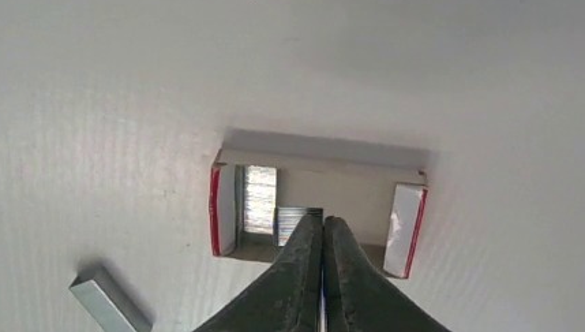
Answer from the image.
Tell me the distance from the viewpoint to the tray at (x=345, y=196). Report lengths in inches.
7.7
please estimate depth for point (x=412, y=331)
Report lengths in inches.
3.0
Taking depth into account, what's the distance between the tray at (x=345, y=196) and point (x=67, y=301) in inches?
4.8
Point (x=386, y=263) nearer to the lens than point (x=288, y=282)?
No
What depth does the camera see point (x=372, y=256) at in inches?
8.1
